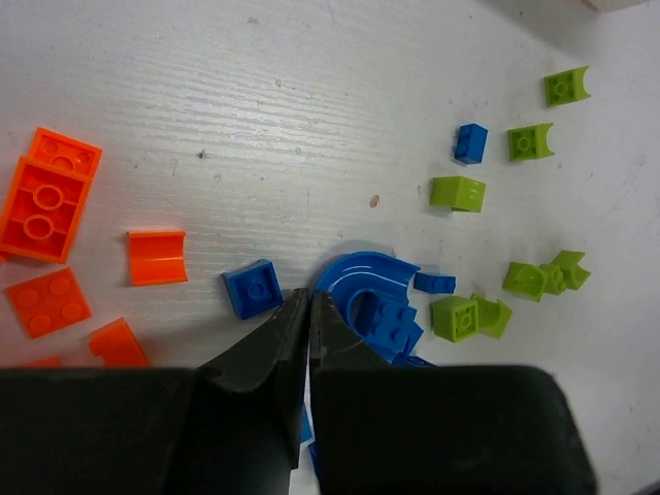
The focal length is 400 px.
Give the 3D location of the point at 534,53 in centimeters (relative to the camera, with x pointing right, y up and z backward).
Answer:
(10.4, 10.3, -20.5)

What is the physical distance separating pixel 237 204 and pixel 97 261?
46 millimetres

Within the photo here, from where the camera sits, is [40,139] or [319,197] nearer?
[40,139]

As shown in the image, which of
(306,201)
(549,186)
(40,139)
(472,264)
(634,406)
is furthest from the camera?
(634,406)

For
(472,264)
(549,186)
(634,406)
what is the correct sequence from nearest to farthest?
(472,264), (549,186), (634,406)

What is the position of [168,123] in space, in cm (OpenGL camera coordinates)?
(-5.1, 4.1, -12.5)

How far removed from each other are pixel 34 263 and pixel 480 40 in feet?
0.647

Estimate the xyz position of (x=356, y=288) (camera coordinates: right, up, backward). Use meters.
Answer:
(0.009, -0.014, -0.160)

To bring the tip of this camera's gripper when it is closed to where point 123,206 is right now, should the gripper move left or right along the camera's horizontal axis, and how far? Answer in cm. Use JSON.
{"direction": "left", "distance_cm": 5.8}

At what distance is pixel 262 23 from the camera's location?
136 millimetres

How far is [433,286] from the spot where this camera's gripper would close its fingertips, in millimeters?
56

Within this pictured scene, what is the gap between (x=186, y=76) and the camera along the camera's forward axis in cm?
12.6

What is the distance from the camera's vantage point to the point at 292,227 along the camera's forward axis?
0.492 ft

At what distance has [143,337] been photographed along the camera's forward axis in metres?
0.129

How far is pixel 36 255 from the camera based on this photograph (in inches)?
3.97

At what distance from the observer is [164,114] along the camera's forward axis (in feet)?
0.408

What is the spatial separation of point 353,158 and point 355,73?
0.032m

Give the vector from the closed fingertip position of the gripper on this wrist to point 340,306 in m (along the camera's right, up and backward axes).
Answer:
(0.009, -0.005, -0.009)

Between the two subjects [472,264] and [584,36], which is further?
[584,36]

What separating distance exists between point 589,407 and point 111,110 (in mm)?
323

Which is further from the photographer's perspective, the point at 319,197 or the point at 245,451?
the point at 319,197

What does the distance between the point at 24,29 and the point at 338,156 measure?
0.100 metres

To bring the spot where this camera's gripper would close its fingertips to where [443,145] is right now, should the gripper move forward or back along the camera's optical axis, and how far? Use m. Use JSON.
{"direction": "forward", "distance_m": 0.033}

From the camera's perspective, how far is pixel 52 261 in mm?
103

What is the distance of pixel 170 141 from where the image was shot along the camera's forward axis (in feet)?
0.414

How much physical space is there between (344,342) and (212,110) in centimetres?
8.8

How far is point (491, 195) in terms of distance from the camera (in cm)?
20.1
